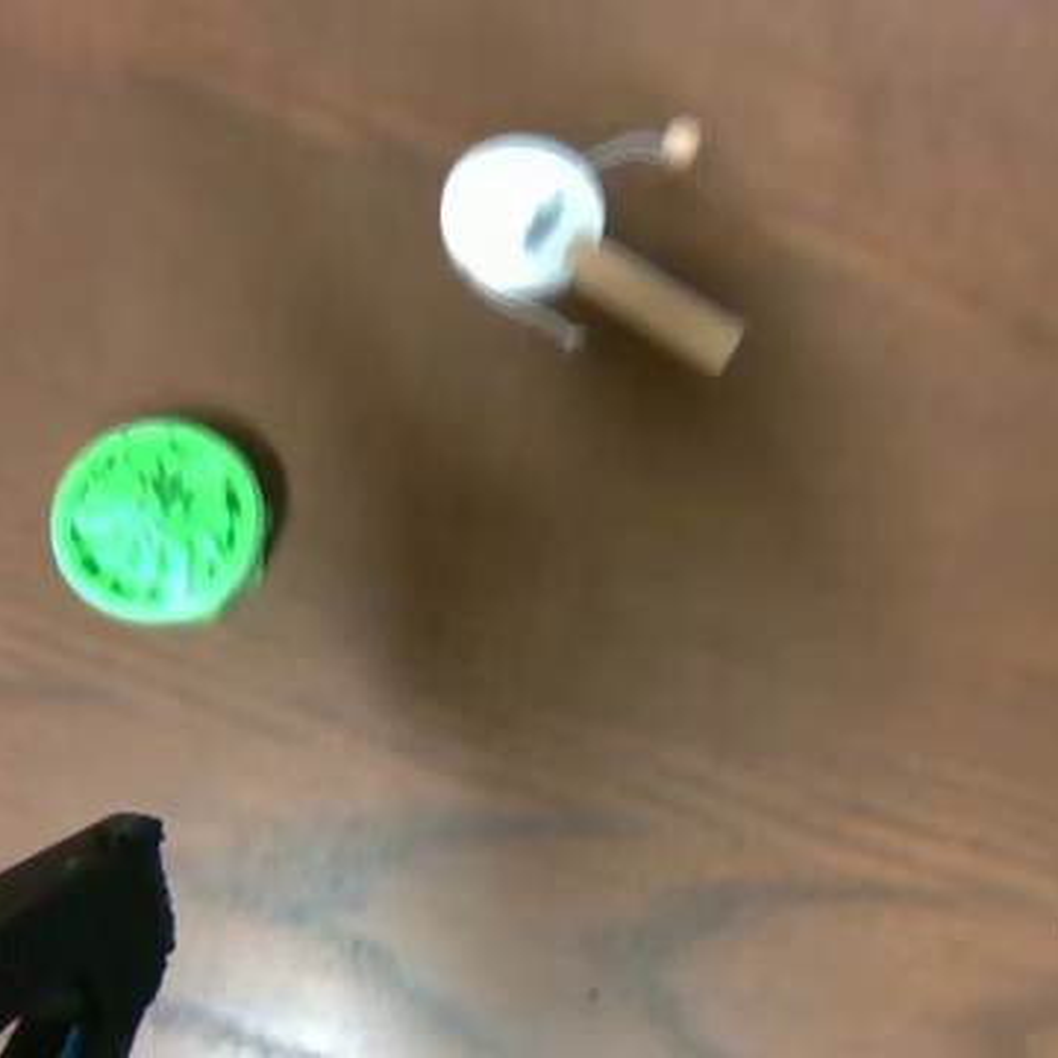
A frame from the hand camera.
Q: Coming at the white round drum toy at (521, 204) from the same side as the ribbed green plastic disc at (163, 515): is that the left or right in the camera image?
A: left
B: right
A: A: left
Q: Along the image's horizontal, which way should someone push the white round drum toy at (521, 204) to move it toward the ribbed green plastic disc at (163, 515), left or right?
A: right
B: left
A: B: left
